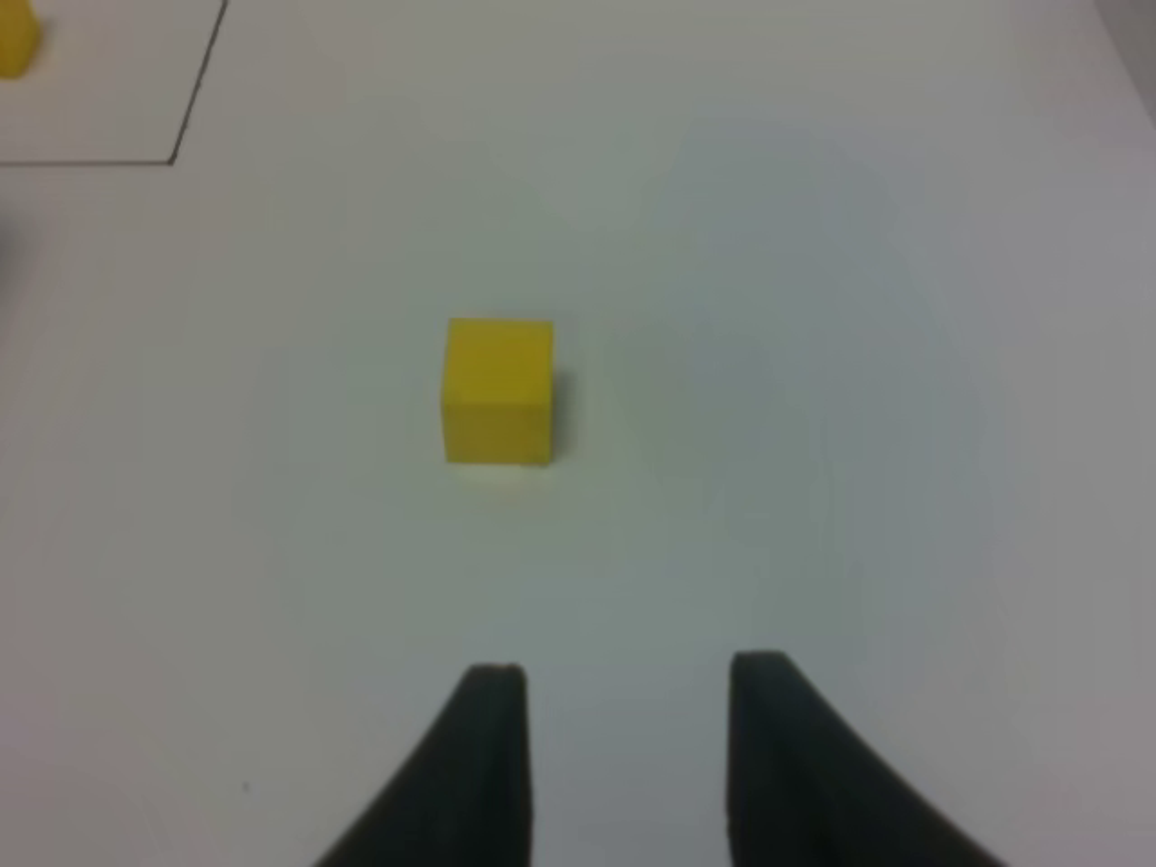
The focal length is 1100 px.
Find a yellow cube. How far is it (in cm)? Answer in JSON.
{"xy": [499, 360], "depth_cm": 40.1}
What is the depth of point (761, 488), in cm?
42.0
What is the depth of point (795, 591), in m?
0.394
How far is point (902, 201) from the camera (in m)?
0.522
